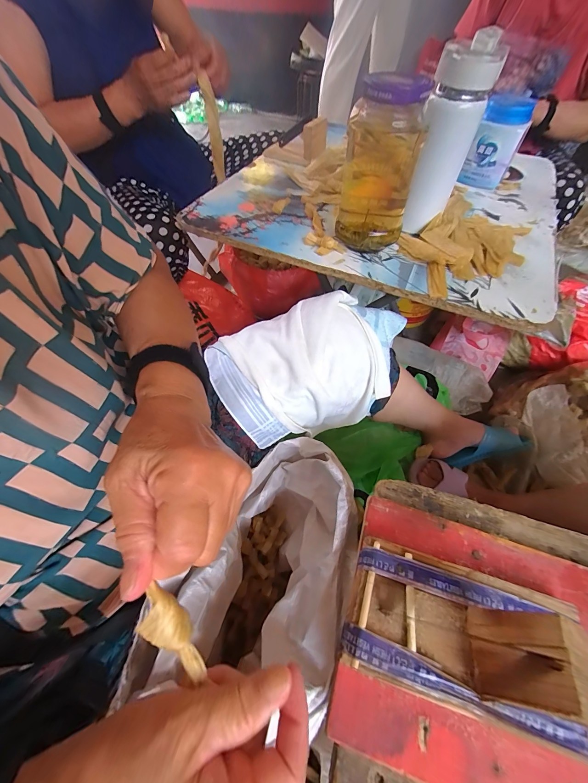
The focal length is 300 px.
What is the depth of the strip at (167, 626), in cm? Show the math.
Opposite edges: (151, 583), (203, 681)
Actual size ≈ 6.0 cm
Apparent size = √((203 - 151)² + (681 - 583)²) = 111 px
Depth = focal length · actual size / apparent size = 300 · 6.0 / 111 = 16.2 cm
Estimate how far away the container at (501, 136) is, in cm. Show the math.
Opposite edges: (516, 95), (478, 188)
Actual size ≈ 18.3 cm
Apparent size = √((516 - 478)² + (188 - 95)²) = 100 px
Depth = focal length · actual size / apparent size = 300 · 18.3 / 100 = 54.9 cm
